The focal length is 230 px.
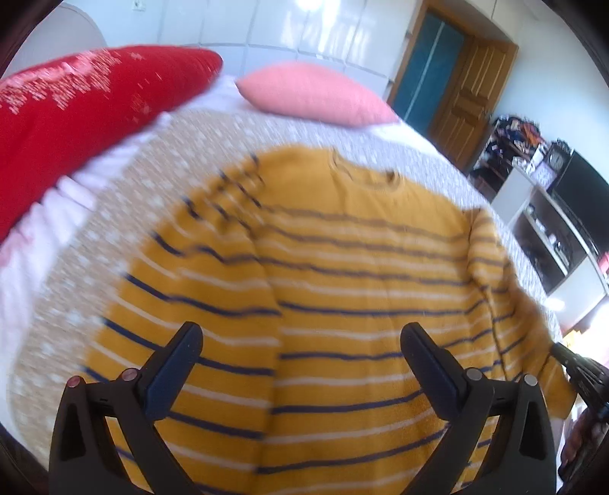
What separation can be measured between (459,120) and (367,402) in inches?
124.89

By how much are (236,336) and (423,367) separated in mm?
122

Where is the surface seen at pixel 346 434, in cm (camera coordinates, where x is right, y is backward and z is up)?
(3.0, -11.8, -11.8)

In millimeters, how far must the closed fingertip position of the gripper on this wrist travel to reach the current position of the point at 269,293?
53

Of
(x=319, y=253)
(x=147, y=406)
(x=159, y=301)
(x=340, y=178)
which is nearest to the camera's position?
(x=147, y=406)

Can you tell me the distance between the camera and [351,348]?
0.169 m

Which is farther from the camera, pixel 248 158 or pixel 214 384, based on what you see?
pixel 248 158

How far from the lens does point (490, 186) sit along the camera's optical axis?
5.396ft

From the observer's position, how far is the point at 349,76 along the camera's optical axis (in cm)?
159.6

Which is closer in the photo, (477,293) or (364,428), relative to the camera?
(364,428)

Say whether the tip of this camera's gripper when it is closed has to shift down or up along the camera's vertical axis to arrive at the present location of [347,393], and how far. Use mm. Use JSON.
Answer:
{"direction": "down", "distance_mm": 62}

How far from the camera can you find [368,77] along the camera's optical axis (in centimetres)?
160.4

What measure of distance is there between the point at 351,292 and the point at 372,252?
0.066 metres

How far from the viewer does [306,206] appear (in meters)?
0.276

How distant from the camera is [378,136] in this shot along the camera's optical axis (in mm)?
610

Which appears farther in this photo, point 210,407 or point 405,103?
point 405,103

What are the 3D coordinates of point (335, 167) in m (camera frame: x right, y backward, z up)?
(0.055, -0.356, 0.141)

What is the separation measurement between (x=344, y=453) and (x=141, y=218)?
0.282 meters

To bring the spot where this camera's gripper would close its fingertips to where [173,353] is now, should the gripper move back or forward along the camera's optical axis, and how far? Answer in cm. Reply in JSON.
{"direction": "back", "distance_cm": 5.6}

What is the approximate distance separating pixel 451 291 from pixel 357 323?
140mm

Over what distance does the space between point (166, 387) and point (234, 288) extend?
0.112m

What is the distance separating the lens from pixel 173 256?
7.03 inches

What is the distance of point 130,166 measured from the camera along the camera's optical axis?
26.6cm

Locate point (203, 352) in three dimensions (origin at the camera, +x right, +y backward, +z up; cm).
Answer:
(-6.8, -14.1, -6.7)

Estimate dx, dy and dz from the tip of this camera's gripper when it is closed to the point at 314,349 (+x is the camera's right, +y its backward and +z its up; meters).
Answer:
(0.010, -0.031, -0.034)

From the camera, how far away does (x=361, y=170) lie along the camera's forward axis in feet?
1.225

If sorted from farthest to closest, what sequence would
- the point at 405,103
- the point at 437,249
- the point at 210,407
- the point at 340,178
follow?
the point at 405,103 → the point at 340,178 → the point at 437,249 → the point at 210,407
